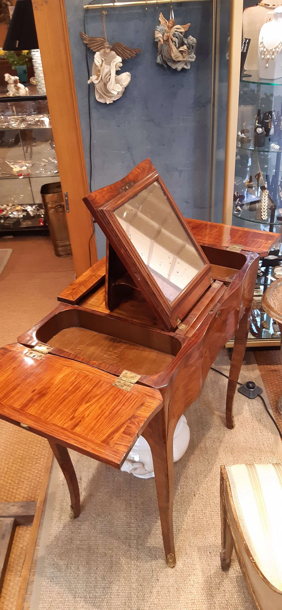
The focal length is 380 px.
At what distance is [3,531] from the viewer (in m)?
1.39

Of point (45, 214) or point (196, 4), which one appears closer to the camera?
point (196, 4)

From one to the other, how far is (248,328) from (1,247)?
262 cm

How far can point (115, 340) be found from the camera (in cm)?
108

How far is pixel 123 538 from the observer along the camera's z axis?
4.54ft

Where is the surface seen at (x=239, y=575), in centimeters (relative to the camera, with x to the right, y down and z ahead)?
(33, 90, 127)

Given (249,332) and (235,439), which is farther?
(249,332)

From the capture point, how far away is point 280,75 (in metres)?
1.66

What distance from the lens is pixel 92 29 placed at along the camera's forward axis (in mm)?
1731

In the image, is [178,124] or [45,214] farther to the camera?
[45,214]

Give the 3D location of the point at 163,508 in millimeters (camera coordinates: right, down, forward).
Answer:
(64, 593, 1111)

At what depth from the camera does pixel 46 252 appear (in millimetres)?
3336

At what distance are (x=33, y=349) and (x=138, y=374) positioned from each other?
0.27 metres

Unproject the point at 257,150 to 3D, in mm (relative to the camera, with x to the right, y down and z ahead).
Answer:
(557, -739, 1831)

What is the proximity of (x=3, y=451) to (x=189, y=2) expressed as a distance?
2177 mm

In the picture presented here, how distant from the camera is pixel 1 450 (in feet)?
5.74

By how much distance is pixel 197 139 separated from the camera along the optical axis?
2.02 meters

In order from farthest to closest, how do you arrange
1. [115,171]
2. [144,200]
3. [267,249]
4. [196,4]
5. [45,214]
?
[45,214]
[115,171]
[196,4]
[267,249]
[144,200]

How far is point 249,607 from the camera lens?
119 cm

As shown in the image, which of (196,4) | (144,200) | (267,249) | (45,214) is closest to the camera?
(144,200)

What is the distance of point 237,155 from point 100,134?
713mm

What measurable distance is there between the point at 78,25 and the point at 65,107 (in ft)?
1.14

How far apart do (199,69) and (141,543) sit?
2.06 m
